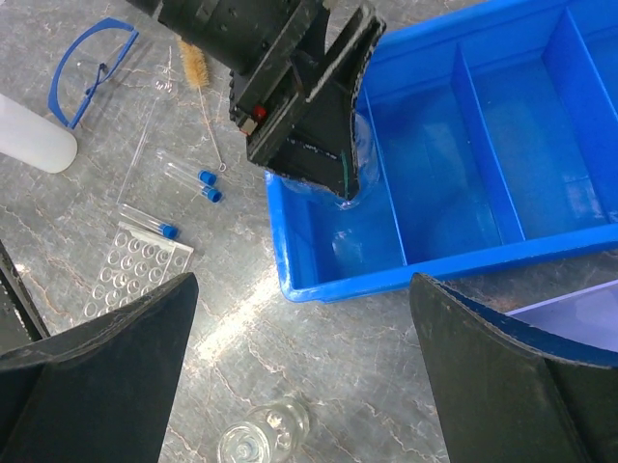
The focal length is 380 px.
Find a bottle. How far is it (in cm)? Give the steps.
Pixel: (31, 139)
Edges: (18, 159), (42, 117)
Span in the image = √((42 - 18)² + (159 - 117)²) = 48 px
Physical span ≈ 5.7 cm
Distance from the camera = focal length · physical span / span in the image = 380 · 5.7 / 48 = 45.1 cm
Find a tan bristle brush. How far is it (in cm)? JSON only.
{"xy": [194, 60], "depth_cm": 44.3}
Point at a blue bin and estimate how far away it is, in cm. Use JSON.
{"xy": [488, 100], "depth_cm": 35.0}
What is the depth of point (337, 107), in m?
0.216
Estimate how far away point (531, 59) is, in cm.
34.5
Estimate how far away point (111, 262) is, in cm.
42.1
